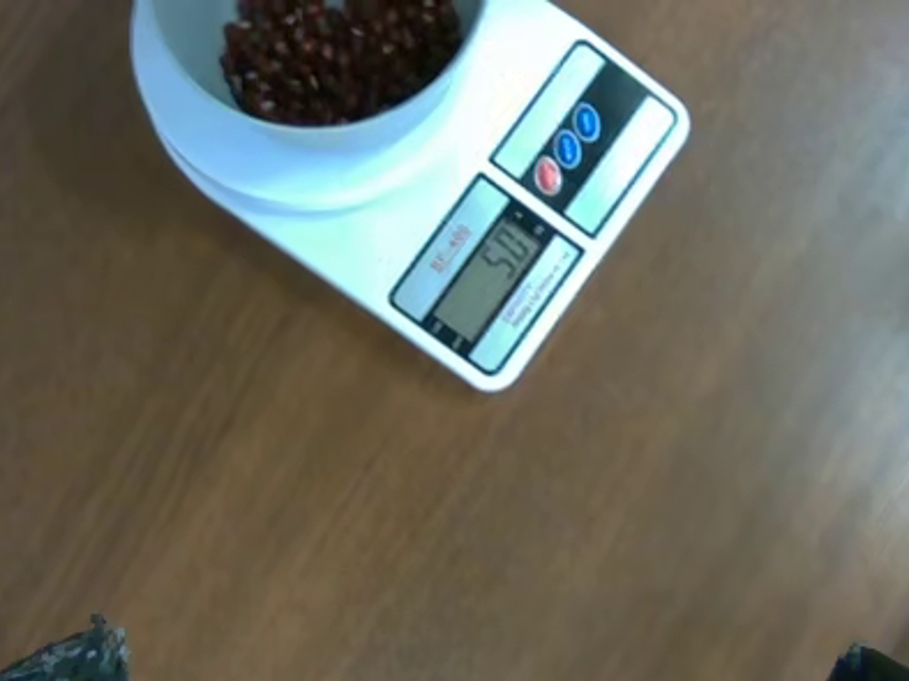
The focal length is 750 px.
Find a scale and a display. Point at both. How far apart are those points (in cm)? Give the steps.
Scale: at (453, 220), depth ≈ 31.4 cm
Display: at (504, 255), depth ≈ 31.6 cm
Difference across the image ≈ 2.5 cm
Depth difference = 31.6 − 31.4 = 0.2 cm
Distance = √(difference across the image² + depth difference²) = √(2.5² + 0.2²) = 2.5 cm
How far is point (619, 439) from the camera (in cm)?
32.8
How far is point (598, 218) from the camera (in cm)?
32.1
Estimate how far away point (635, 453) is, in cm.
32.8
